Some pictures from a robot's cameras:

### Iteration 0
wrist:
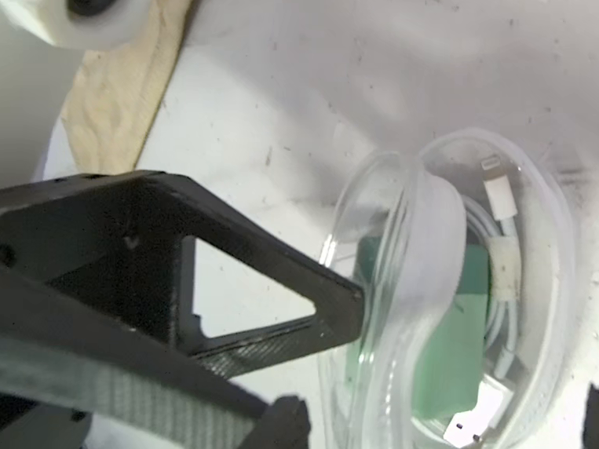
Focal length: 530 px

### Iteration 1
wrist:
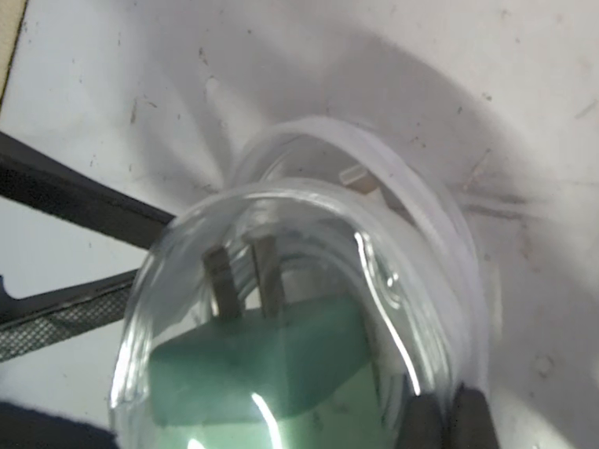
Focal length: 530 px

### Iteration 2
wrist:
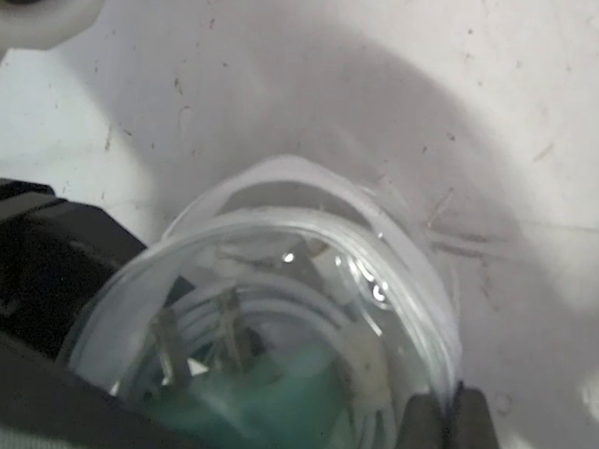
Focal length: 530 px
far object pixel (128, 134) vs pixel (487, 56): pixel (128, 134)
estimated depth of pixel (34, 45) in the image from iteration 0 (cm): 14.5
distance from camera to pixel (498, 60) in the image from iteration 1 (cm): 9.4
